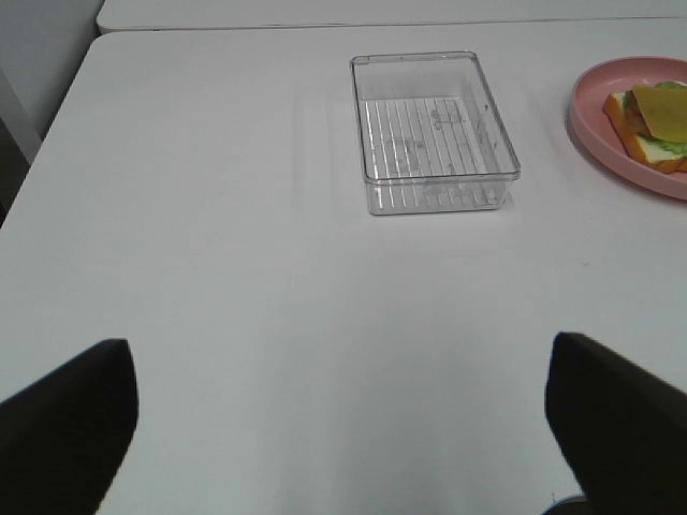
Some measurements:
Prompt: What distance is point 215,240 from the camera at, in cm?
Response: Maybe 45.6 cm.

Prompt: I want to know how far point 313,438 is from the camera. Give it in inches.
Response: The camera is 13.6 in from point 313,438.

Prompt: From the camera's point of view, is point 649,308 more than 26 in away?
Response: No

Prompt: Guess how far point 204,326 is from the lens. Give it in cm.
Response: Maybe 40.1 cm.

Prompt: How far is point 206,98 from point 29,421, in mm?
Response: Around 545 mm, point to point.

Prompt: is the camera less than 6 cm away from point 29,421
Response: No

